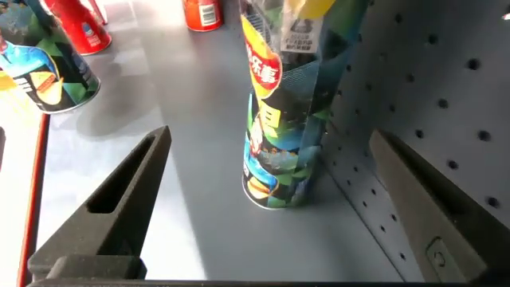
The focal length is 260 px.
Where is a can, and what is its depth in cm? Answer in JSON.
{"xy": [202, 15], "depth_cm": 45.1}
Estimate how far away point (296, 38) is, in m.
0.12
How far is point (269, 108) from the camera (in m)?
0.16
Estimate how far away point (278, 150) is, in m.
0.18
